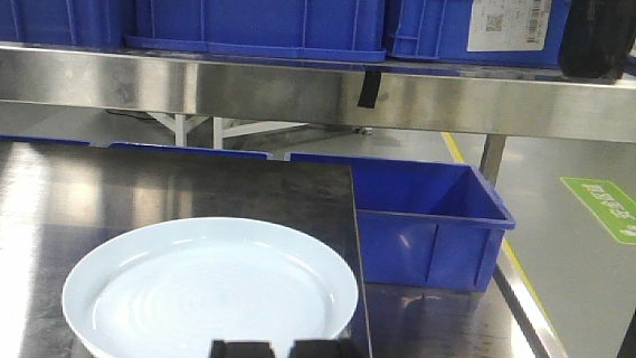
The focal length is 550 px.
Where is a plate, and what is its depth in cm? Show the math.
Location: (172, 286)
Endpoints: (75, 332), (345, 262)
Apparent size = sqrt((345 - 75)**2 + (332 - 262)**2) = 279 px
Real size ~ 17.4 cm
Depth = focal length * real size / apparent size = 550 * 17.4 / 279 = 34.3 cm
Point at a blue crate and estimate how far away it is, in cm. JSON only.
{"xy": [430, 22], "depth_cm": 73.5}
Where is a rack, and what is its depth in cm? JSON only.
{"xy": [497, 102], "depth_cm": 57.5}
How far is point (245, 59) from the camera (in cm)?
61.1
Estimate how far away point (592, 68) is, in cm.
61.7
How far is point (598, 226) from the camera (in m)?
2.146
